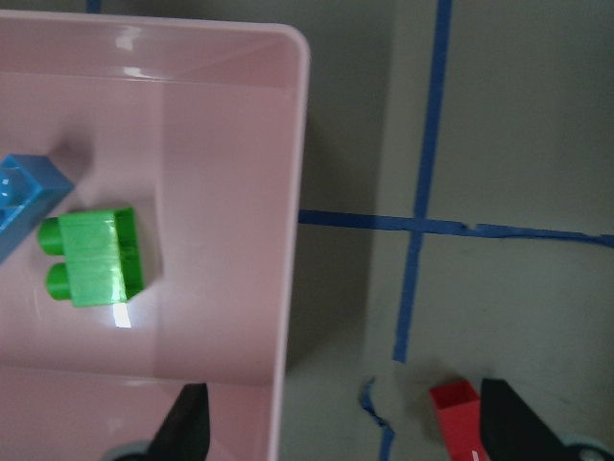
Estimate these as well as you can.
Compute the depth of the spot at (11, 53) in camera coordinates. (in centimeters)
26.2 cm
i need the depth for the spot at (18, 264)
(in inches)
12.9 in
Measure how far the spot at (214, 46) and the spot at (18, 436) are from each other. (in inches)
10.5 in
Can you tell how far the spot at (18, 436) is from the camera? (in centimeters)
27.8 cm
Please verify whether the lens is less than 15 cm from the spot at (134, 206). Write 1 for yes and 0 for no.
0
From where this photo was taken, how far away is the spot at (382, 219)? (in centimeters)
32.1 cm
